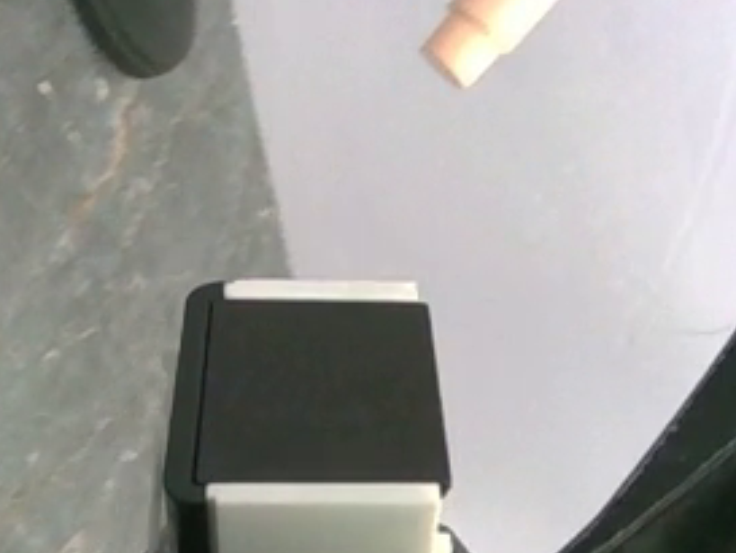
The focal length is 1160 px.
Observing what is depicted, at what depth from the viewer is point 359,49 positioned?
74.1cm

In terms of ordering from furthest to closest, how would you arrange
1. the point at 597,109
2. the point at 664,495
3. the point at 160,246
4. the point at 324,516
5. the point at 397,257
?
the point at 397,257 → the point at 597,109 → the point at 160,246 → the point at 664,495 → the point at 324,516

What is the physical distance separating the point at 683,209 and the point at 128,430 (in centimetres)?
38.4

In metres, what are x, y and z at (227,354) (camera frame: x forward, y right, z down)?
(0.101, -0.012, 0.007)

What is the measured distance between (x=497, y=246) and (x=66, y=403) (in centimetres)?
36.6

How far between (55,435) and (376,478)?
1.208ft

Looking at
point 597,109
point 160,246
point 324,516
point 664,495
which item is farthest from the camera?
point 597,109

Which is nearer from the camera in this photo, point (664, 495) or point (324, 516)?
point (324, 516)

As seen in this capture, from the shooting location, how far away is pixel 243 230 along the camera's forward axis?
0.652 m

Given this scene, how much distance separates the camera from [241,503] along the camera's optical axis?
89 mm

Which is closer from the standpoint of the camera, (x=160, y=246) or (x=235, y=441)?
(x=235, y=441)

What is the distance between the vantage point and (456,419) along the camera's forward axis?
2.560 feet

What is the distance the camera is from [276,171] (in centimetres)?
71.5

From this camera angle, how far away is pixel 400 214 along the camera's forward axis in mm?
757

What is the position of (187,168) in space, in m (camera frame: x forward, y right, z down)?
(0.593, -0.092, -0.053)

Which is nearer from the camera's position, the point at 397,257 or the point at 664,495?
the point at 664,495

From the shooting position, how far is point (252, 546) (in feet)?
0.302

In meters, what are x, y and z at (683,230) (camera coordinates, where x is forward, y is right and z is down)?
(0.719, 0.191, -0.026)

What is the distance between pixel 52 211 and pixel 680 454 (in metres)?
0.331

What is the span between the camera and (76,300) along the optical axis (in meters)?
0.470

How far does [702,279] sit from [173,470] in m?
0.670

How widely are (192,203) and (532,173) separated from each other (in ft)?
0.783

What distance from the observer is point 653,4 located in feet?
2.286
